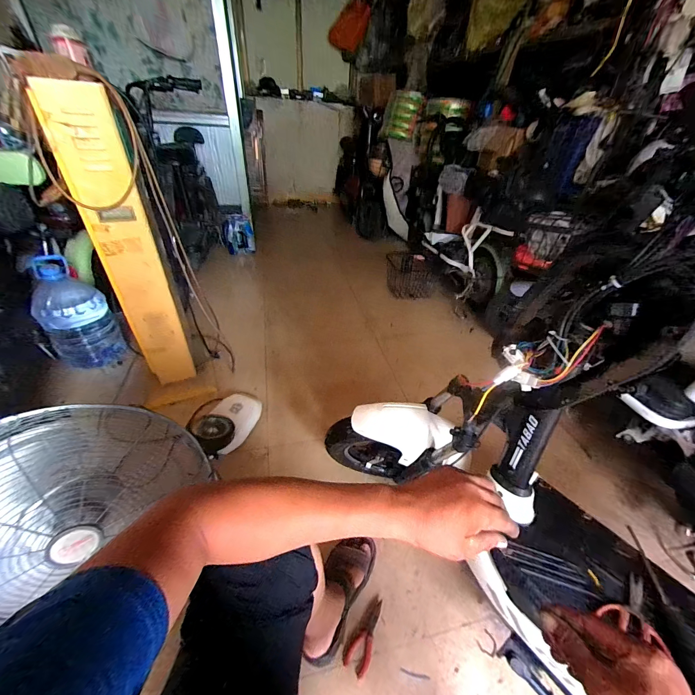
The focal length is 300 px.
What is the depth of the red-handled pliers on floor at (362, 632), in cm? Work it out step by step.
Edges: (375, 595), (358, 679)
Physical span: about 20.7 cm
Span in pixels = sqrt((375 - 358)^2 + (679 - 595)^2) = 86 px
Distance from the camera = focal length * physical span / span in pixels = 300 * 20.7 / 86 = 72.2 cm
